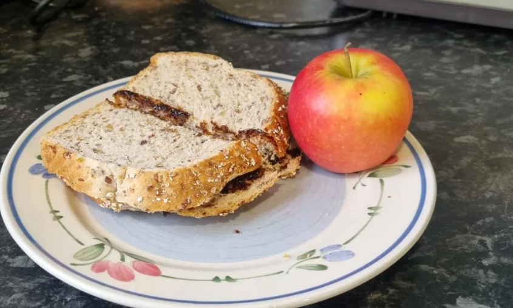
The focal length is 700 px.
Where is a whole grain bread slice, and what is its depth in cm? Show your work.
Pixel: (142, 159)
Edges: (42, 148), (258, 167)
Size in pixels = √((258 − 42)² + (167 − 148)²) = 217 px
Actual size ≈ 11.8 cm
Distance = focal length × actual size / size in pixels = 700 × 11.8 / 217 = 38.1 cm
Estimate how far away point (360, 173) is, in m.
0.404
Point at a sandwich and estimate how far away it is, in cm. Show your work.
Pixel: (178, 139)
Edges: (42, 157), (286, 125)
Size in pixels = √((286 − 42)² + (157 − 125)²) = 246 px
Actual size ≈ 14.1 cm
Distance = focal length × actual size / size in pixels = 700 × 14.1 / 246 = 40.1 cm
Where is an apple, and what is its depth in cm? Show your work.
Pixel: (349, 108)
Edges: (312, 159), (388, 57)
Size in pixels = √((388 − 312)² + (159 − 57)²) = 127 px
Actual size ≈ 7.0 cm
Distance = focal length × actual size / size in pixels = 700 × 7.0 / 127 = 38.6 cm
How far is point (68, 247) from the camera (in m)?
0.342
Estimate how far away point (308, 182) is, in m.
0.404
